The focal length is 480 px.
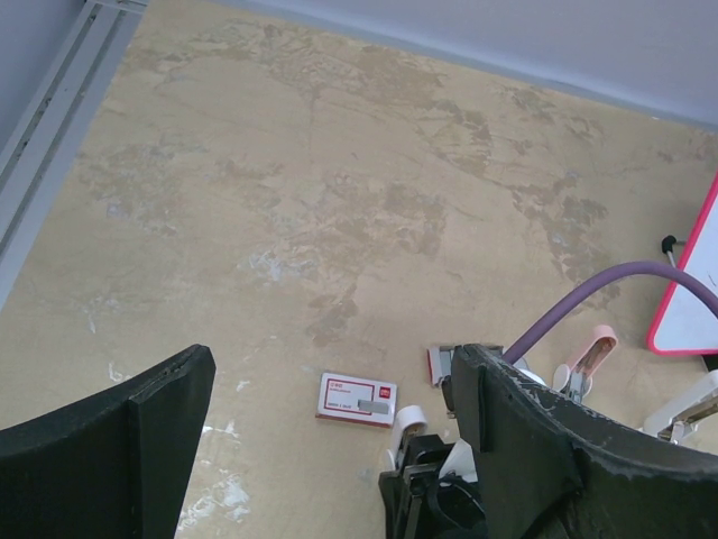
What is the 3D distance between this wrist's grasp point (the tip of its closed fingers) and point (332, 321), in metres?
0.321

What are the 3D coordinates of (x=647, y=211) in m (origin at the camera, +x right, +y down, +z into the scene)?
(0.365, -0.073, 0.601)

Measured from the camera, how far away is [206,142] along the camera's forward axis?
0.526 meters

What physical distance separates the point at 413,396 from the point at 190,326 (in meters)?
0.217

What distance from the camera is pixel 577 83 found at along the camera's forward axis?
674mm

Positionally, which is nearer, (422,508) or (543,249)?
(422,508)

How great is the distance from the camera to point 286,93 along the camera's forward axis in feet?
1.879

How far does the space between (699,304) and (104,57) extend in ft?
2.273

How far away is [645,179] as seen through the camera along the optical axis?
62.3 centimetres

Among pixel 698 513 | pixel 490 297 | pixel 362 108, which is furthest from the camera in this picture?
pixel 362 108

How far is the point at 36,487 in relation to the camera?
0.066 metres

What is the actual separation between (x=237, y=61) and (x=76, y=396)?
0.408 m

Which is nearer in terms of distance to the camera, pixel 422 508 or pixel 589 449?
pixel 589 449

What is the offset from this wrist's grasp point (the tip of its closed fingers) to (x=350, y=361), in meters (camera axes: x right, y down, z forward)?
(-0.002, 0.060, 0.307)

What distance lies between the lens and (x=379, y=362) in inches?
18.09

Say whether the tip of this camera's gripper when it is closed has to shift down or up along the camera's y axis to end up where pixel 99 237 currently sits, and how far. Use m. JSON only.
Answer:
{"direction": "up", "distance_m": 0.057}

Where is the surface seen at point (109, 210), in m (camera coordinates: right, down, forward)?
(-0.244, -0.058, 0.473)

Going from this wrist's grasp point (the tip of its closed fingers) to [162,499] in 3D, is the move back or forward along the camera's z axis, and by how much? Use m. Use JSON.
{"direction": "back", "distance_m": 0.040}

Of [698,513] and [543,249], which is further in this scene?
[543,249]

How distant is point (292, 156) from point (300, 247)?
112 millimetres

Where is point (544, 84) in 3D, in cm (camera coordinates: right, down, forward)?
(25.8, -25.6, 66.5)

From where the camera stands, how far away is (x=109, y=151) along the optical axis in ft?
1.639

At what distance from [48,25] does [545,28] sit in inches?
23.81

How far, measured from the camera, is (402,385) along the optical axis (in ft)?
1.491

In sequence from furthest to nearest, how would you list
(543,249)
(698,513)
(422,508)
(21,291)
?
(543,249)
(21,291)
(422,508)
(698,513)

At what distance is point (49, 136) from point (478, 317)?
0.487 meters

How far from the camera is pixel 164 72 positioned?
554mm
